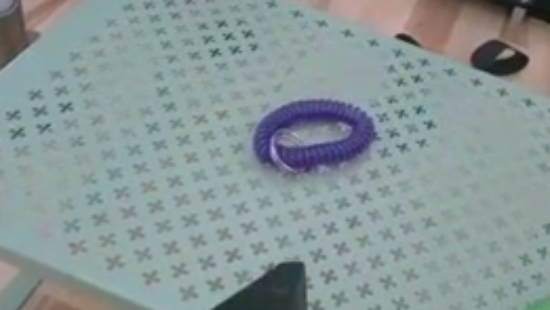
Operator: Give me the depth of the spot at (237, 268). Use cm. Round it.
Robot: Along the camera's viewing axis, the spot at (237, 268) is 29 cm out.
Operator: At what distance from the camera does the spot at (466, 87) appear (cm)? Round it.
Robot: The z-distance from the camera to the spot at (466, 87) is 38 cm.
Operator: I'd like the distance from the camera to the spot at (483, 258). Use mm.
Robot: The estimated depth of the spot at (483, 258) from the camera is 300 mm.
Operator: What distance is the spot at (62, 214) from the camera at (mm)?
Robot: In this image, the depth of the spot at (62, 214) is roughly 298 mm.
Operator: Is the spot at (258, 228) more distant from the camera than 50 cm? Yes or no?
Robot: no
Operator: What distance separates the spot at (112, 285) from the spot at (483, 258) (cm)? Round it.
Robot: The spot at (112, 285) and the spot at (483, 258) are 16 cm apart.
